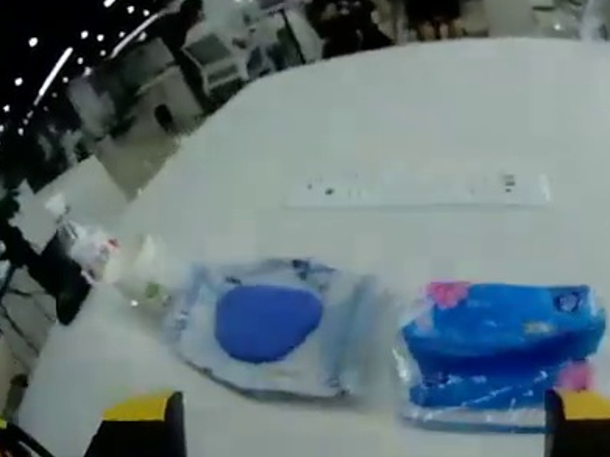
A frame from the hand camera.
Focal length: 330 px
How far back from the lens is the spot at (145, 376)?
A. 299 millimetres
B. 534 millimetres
A
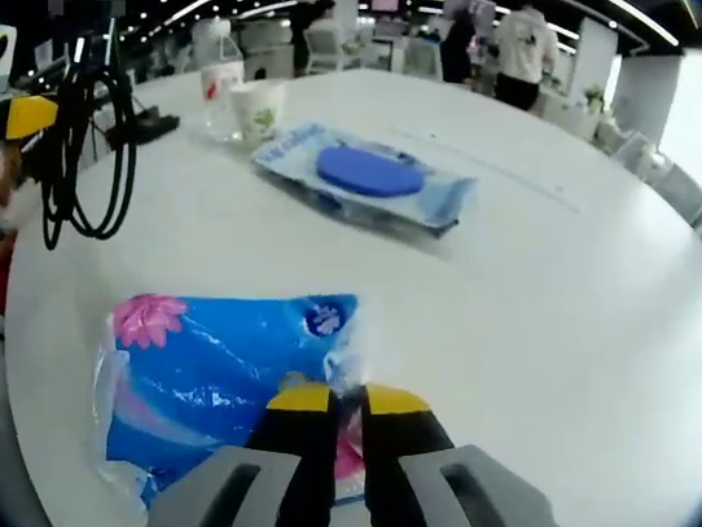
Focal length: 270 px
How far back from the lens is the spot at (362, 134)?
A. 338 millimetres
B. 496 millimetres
A
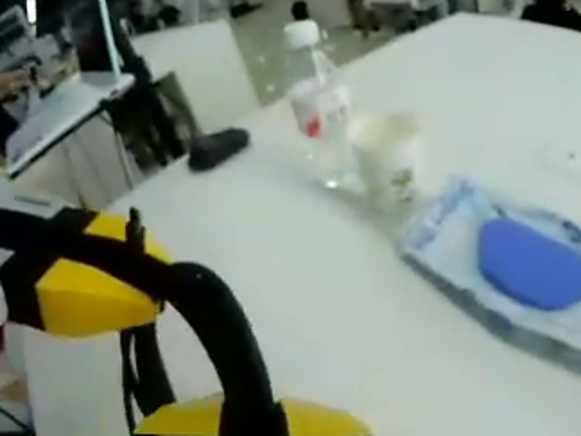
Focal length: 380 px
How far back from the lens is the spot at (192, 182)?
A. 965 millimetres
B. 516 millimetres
B
